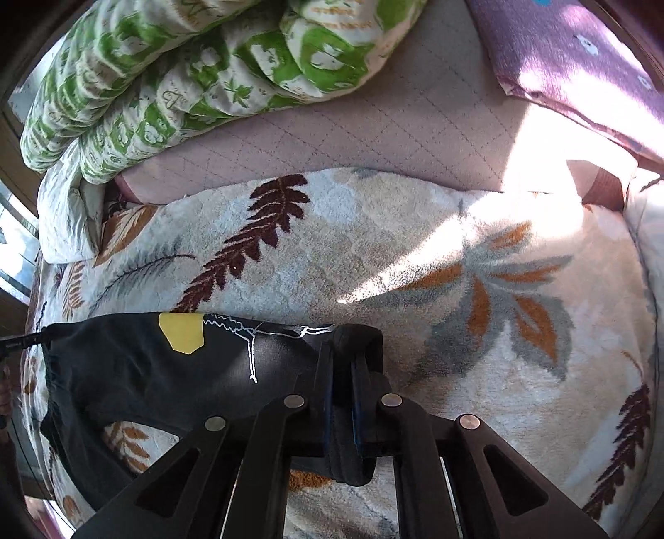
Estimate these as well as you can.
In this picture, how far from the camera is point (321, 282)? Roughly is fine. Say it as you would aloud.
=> One hundred eighty-three millimetres
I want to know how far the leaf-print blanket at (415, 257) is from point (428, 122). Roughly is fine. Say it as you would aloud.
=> One hundred nine millimetres
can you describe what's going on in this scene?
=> a black gripper is over some bedding with a leaf pattern, with its jaws at a piece of dark fabric that has a yellow patch and white lines on it. behind it are a pinkish quilted piece, a green and white printed quilt and something purple in the corner. sunlight comes in across parts of it.
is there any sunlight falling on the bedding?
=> yes, in bright patches
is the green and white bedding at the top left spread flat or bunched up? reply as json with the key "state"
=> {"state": "bunched up"}
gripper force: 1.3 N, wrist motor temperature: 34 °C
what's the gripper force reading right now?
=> 1.3 N
